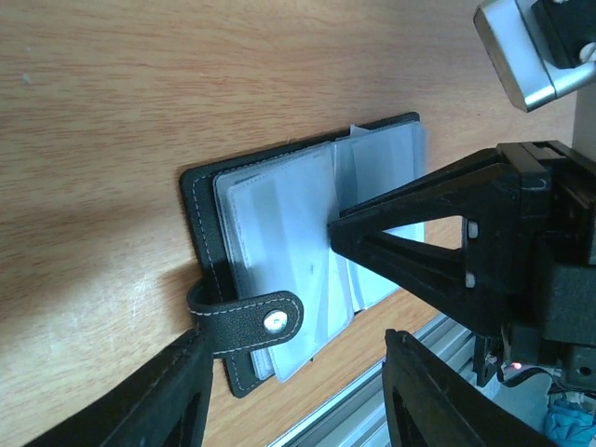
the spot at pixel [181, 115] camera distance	0.126 m.
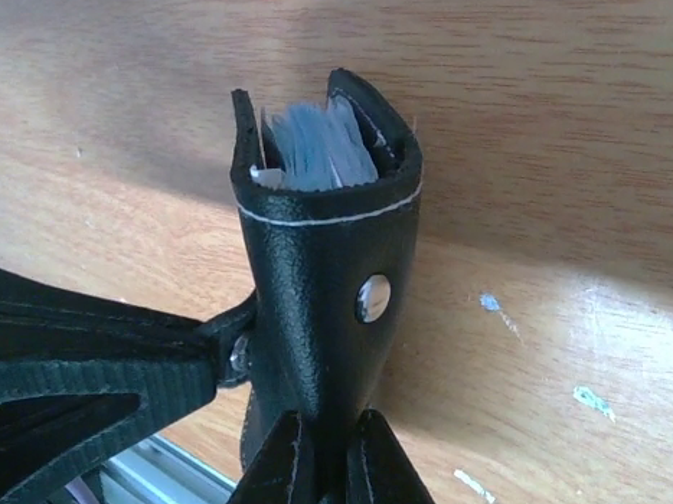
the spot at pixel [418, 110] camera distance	0.126 m.
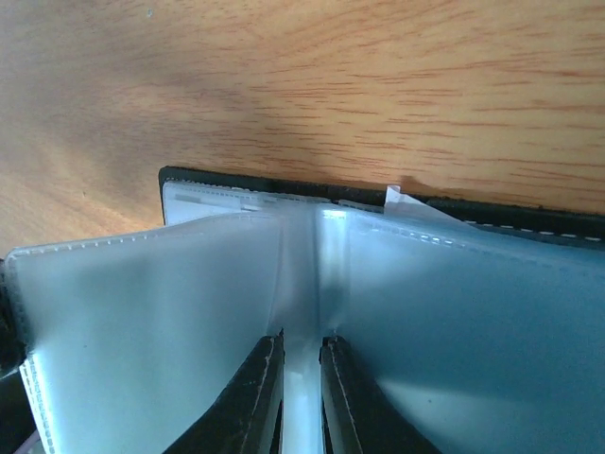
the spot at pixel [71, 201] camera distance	0.214 m.
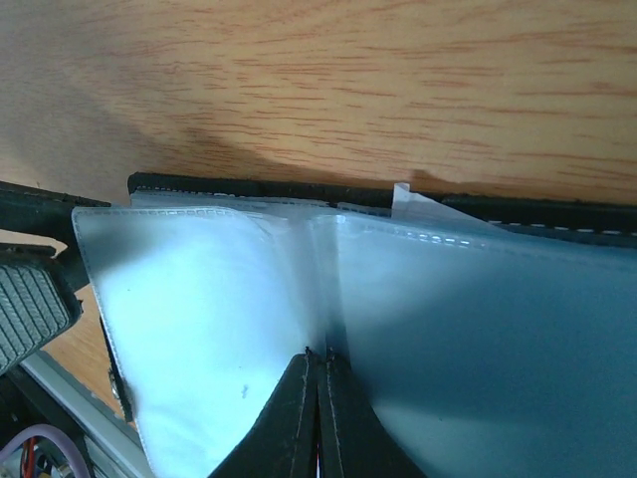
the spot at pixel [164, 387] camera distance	0.132 m.
